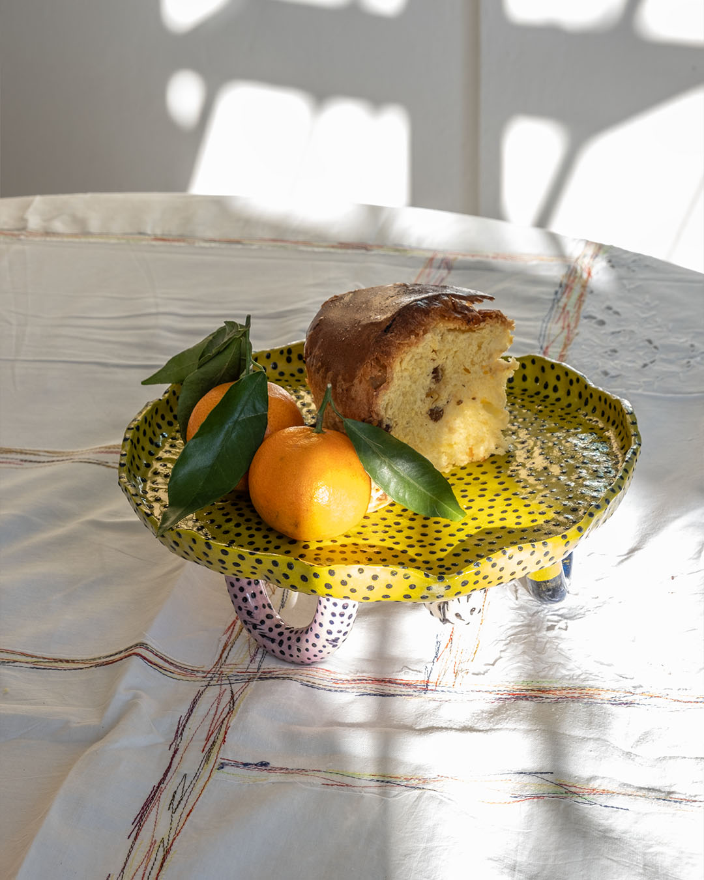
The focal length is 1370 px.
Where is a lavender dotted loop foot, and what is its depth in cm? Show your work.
Pixel: (287, 635)
Edges: (233, 603), (343, 640)
Span in the image = √((343 - 233)² + (640 - 603)²) = 116 px
Real span ≈ 6.7 cm
Depth = focal length · real span / span in the image = 1370 · 6.7 / 116 = 79.1 cm
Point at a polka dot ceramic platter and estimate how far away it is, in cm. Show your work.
Pixel: (397, 540)
Edges: (143, 522), (633, 472)
Span in the image = √((633 - 143)² + (522 - 472)²) = 493 px
Real span ≈ 28.0 cm
Depth = focal length · real span / span in the image = 1370 · 28.0 / 493 = 77.8 cm
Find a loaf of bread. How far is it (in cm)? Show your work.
Pixel: (415, 367)
Edges: (313, 321), (505, 409)
Span in the image = √((505 - 313)² + (409 - 321)²) = 211 px
Real span ≈ 12.9 cm
Depth = focal length · real span / span in the image = 1370 · 12.9 / 211 = 83.8 cm
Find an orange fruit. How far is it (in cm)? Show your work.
Pixel: (309, 483)
Edges: (253, 459), (366, 508)
Span in the image = √((366 - 253)² + (508 - 459)²) = 123 px
Real span ≈ 6.8 cm
Depth = focal length · real span / span in the image = 1370 · 6.8 / 123 = 75.7 cm
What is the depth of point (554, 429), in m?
0.88
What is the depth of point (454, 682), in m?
0.78
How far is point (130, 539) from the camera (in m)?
0.92
